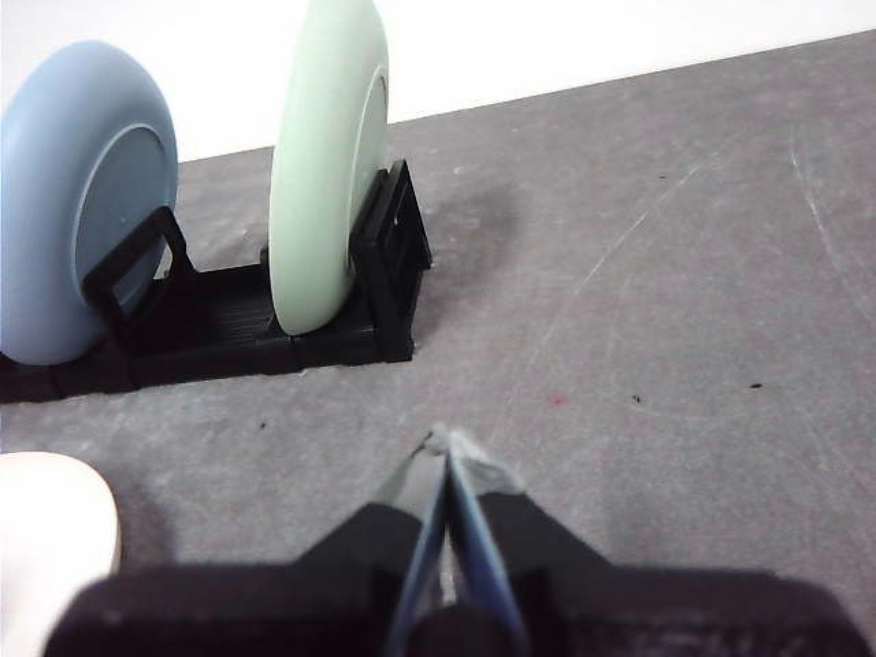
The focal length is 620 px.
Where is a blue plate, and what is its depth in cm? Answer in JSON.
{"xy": [89, 143], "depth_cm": 32.3}
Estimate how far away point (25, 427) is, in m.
0.38
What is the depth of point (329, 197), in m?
0.28
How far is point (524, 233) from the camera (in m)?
0.45
